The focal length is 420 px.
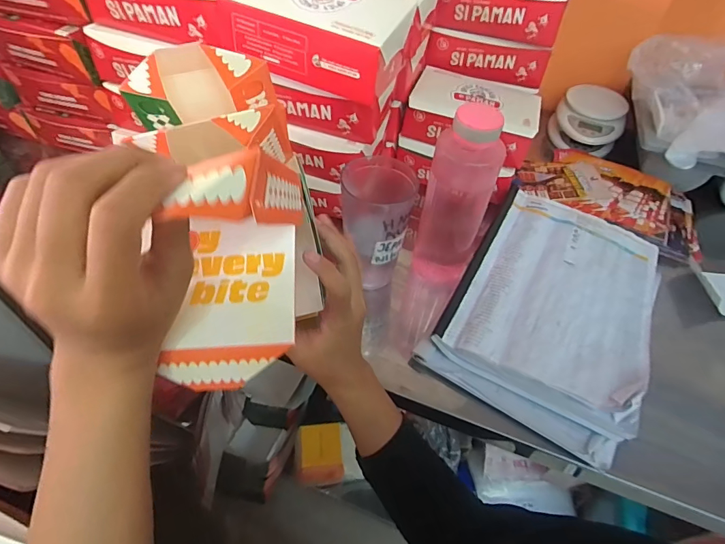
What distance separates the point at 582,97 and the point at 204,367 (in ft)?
2.548

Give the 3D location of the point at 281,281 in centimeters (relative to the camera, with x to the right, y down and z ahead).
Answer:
(-5.0, 0.6, 26.2)

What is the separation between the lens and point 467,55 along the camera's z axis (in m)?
0.616

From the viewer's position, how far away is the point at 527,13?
54.3 centimetres

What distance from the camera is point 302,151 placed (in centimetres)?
52.6

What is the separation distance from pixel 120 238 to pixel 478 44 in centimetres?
59.7

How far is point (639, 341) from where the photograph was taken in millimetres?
450

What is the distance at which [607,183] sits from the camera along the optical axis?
2.114 ft

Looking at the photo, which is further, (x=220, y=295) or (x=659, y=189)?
(x=659, y=189)

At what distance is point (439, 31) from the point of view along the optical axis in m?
0.603

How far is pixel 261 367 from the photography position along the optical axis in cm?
25.7

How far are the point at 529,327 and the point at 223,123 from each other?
1.171 feet

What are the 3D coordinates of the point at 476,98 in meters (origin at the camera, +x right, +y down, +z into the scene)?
(0.157, -0.239, 0.578)

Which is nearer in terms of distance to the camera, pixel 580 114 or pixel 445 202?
pixel 445 202

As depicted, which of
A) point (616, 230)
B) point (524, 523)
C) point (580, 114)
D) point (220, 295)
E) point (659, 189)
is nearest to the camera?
point (220, 295)

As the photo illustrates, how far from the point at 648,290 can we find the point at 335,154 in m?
0.418

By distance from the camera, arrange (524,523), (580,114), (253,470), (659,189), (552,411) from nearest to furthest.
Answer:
(524,523)
(552,411)
(659,189)
(580,114)
(253,470)

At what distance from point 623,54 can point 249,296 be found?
0.916m

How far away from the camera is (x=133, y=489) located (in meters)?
0.234

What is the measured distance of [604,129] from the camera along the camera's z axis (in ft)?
2.350

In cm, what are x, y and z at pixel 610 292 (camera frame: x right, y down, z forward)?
(29.2, 2.4, 49.2)

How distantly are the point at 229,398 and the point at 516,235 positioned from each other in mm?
780
